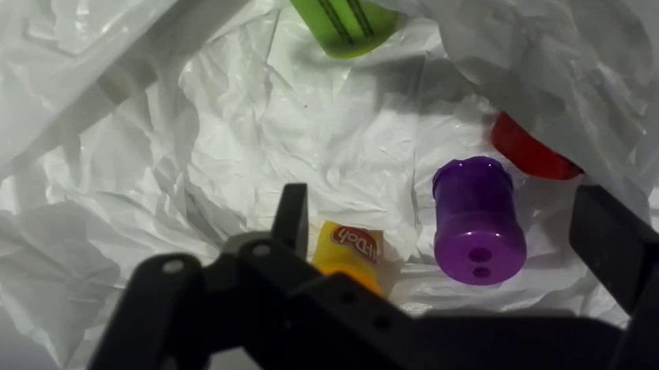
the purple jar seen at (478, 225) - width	4.1 centimeters
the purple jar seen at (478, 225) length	6.9 centimeters
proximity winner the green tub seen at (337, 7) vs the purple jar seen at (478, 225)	The green tub
